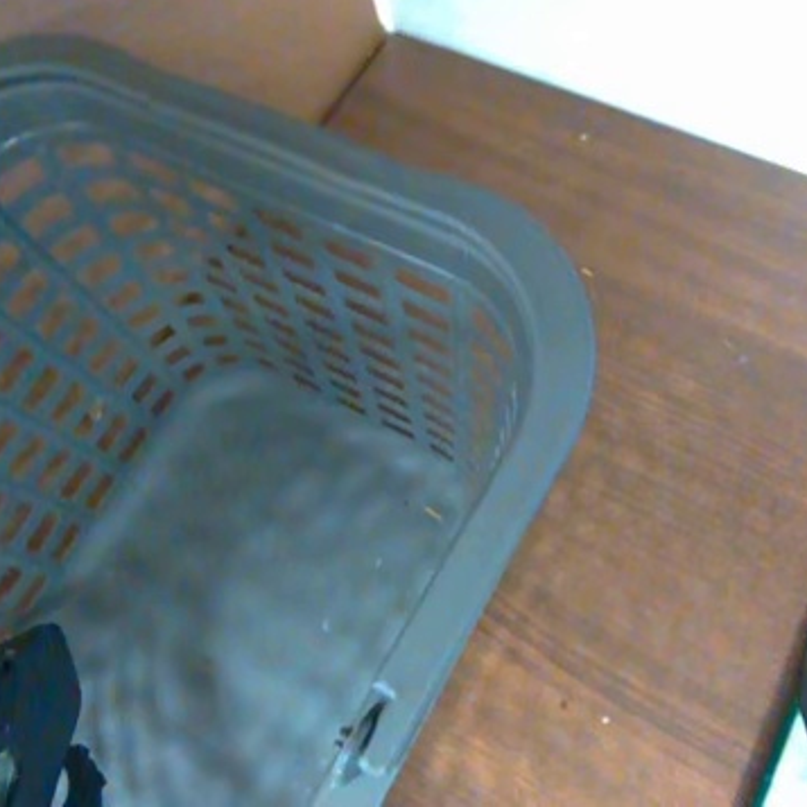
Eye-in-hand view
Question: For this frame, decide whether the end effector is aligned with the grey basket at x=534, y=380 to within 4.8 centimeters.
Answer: Yep.

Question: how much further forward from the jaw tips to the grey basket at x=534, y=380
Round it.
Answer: 12 centimeters.

